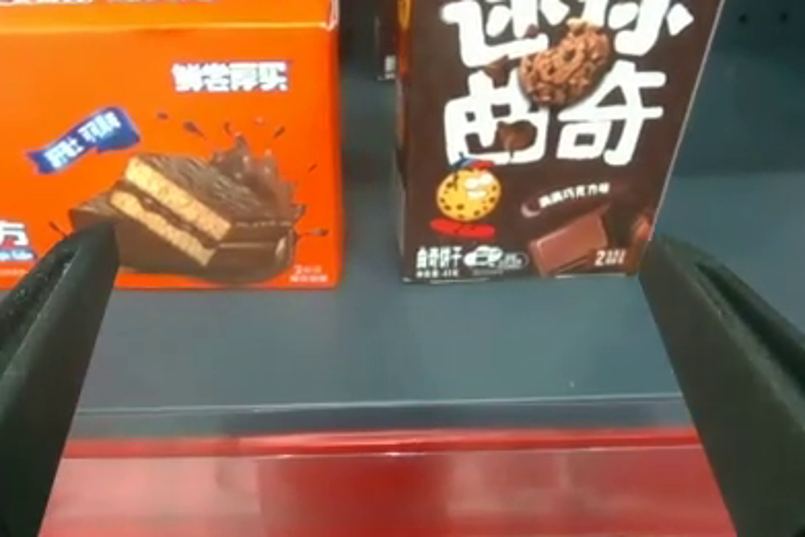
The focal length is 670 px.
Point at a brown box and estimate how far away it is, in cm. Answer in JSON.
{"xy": [561, 3], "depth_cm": 18.7}
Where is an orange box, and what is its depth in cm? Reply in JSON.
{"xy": [17, 118], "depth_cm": 21.0}
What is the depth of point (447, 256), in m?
0.242
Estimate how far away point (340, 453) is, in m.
0.203
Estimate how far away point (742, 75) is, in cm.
39.0
